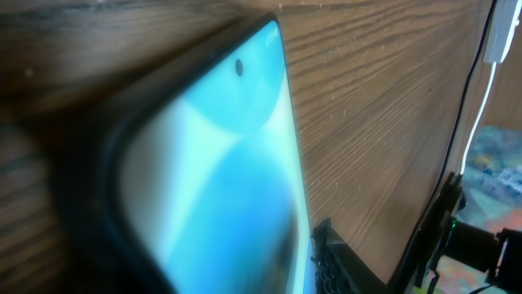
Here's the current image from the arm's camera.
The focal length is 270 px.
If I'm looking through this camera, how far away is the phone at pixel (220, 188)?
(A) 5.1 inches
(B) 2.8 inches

(B) 2.8 inches

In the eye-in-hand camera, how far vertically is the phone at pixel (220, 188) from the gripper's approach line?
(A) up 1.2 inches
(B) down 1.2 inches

(A) up 1.2 inches

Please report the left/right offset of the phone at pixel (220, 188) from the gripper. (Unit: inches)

left 0.4 inches

